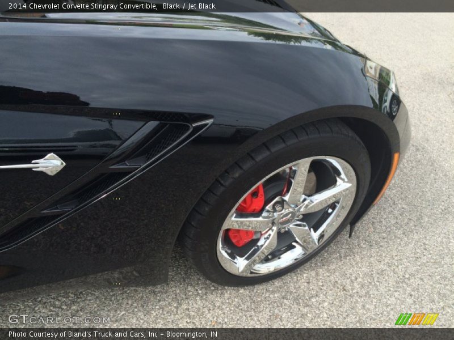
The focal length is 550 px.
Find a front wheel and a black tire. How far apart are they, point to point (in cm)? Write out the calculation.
Front wheel: pixel (278, 204), depth ≈ 173.8 cm
Black tire: pixel (251, 175), depth ≈ 152.3 cm
Gap in the image plane ≈ 13.5 cm
Depth gap = 173.8 - 152.3 = 21.5 cm
Total distance = √(gap in the image plane² + depth gap²) = √(13.5² + 21.5²) = 25.4 cm
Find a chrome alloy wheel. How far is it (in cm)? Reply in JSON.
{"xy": [290, 217], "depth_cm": 177.8}
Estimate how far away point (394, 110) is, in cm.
173.8
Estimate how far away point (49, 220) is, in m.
1.39
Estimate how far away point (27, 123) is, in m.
1.29
